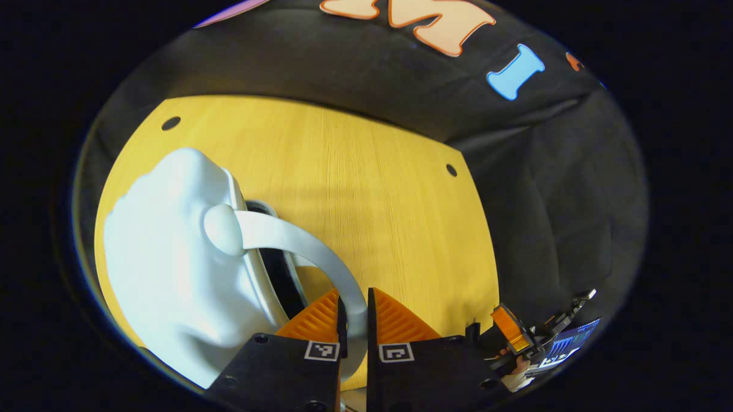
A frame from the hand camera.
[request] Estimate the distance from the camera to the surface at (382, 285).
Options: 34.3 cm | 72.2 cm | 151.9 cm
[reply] 34.3 cm
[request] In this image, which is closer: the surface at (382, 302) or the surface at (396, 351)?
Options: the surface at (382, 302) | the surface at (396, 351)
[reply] the surface at (396, 351)
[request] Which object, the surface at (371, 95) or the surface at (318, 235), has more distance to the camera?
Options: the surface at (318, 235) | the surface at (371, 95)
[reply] the surface at (371, 95)
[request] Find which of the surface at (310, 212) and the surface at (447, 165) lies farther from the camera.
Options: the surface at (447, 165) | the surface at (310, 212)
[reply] the surface at (447, 165)
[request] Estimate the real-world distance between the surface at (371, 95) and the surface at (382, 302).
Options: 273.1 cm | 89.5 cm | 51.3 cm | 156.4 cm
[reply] 51.3 cm
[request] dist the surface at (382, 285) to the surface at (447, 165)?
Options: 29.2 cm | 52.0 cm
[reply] 52.0 cm
